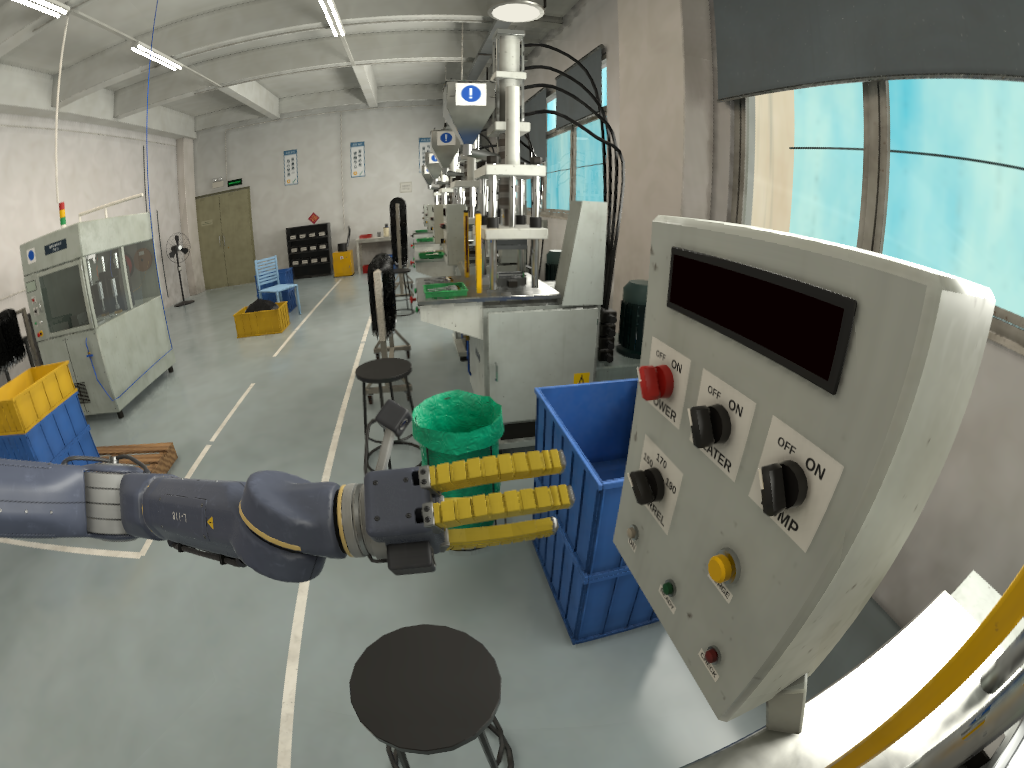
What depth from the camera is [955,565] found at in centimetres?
91.0

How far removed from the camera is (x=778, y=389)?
23.5cm

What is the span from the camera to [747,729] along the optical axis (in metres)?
0.933

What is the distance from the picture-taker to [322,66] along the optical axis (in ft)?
15.425

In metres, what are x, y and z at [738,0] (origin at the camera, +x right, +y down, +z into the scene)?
(1.209, -2.046, 1.479)

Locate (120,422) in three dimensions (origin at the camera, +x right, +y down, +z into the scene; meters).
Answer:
(-3.288, 0.323, 2.645)

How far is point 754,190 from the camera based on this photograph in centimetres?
267.5

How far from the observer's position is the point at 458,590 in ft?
5.148

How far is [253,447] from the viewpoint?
2.462 meters

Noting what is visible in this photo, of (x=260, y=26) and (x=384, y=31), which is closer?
(x=260, y=26)

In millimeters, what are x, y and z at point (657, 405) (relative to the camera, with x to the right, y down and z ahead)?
(133, 20, 385)

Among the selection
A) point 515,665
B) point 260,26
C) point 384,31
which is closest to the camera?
point 515,665

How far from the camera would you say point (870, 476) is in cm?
16.7

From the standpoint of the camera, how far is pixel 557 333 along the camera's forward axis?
2192 millimetres

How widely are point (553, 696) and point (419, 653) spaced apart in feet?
2.189

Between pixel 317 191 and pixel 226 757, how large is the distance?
380.02 inches

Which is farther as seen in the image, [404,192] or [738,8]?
[404,192]

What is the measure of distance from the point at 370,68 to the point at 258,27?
3.237m

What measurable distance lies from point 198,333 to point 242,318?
1130mm

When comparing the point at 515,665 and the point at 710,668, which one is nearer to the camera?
the point at 710,668

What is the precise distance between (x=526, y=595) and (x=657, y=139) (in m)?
2.600

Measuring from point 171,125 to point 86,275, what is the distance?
21.448ft

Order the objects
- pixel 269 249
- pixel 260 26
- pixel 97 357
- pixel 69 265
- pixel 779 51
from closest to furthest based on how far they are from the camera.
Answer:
pixel 779 51 < pixel 69 265 < pixel 97 357 < pixel 260 26 < pixel 269 249
